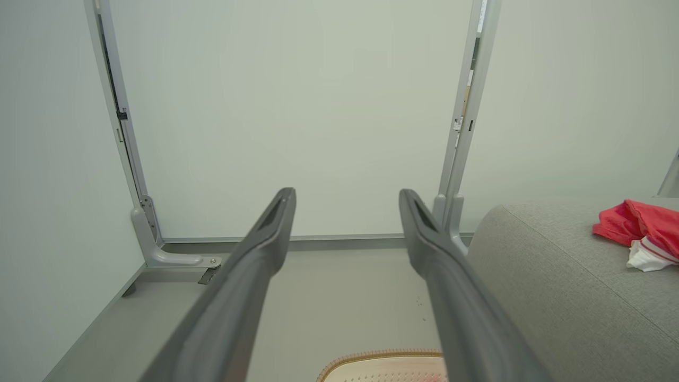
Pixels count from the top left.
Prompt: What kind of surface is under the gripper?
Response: A plain grey floor

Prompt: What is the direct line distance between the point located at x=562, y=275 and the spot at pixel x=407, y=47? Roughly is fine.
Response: 640 mm.

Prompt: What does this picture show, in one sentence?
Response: A gripper's view of a grey floor and pale panels, with grey upholstered furniture on the right holding a red cloth and a light, tan-rimmed object partly visible at the bottom.

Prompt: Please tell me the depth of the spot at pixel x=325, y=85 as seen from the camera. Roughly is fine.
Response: 733 mm.

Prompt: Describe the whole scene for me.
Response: Two dark grey gripper fingers reach forward over a grey floor, facing pale panels held by metal uprights. On the right is a grey fabric-covered piece of furniture with a crumpled red cloth and something white on it. The rounded edge of a light-coloured object with a tan rim shows at the bottom.

